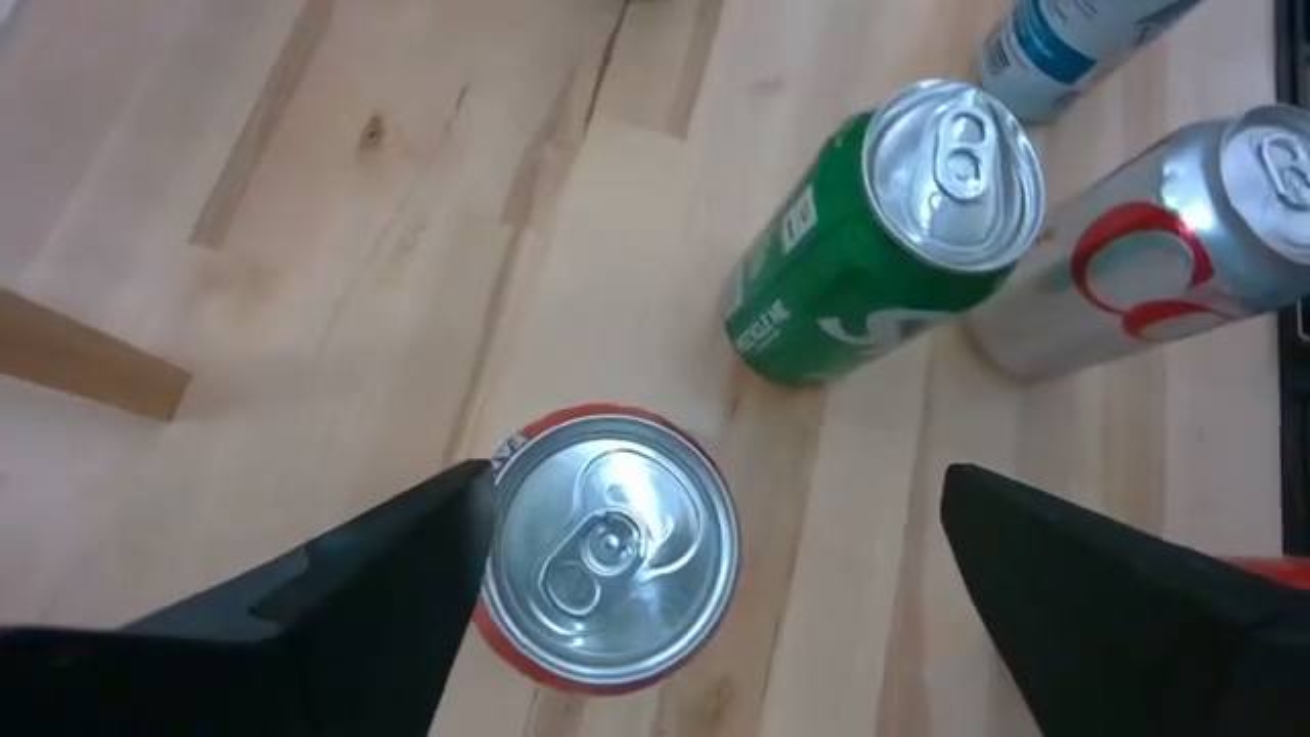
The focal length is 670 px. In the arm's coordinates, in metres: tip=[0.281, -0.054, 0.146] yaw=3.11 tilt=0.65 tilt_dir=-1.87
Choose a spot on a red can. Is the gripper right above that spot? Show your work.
Red can: pixel (606, 547)
Where the gripper would land: (678, 506)
Error right in the picture ≈ -0.016 m
Error up in the picture ≈ -0.009 m
Picture right, in the arm's axes = (cos(yaw), sin(yaw)) = (cos(3.11), sin(3.11)) = (-1.000, 0.032)
Picture up, in the arm's axes = (-sin(yaw), cos(yaw)) = (-0.032, -1.000)
Move = error right * picture right + error up * picture up = -0.016 * (-1.000, 0.032) + (-0.009) * (-0.032, -1.000) = (0.016, 0.008) m
New position = tip + move = (0.281, -0.054) + (0.016, 0.008) = (0.297, -0.046) m
Length of the move = sqrt(0.016^2 + 0.008^2) = 0.018 m
Lined up (within 0.02 m)? 0.018 < 0.02, so yes
